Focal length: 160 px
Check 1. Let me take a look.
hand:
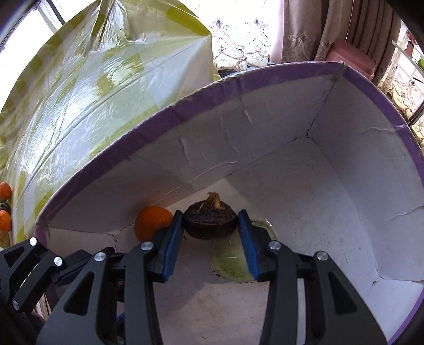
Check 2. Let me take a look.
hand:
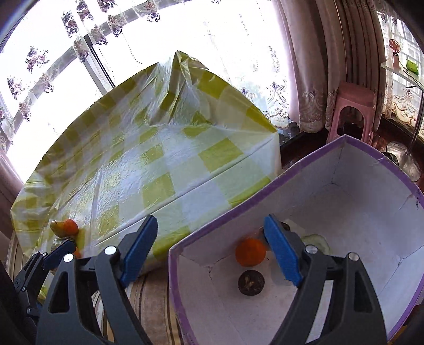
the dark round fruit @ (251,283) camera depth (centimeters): 19
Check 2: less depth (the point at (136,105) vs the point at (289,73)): point at (136,105)
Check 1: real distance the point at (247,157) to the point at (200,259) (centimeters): 12
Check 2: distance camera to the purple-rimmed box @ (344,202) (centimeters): 22
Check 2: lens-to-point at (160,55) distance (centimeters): 55
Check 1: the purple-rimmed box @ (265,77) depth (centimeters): 8
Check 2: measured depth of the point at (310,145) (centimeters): 105
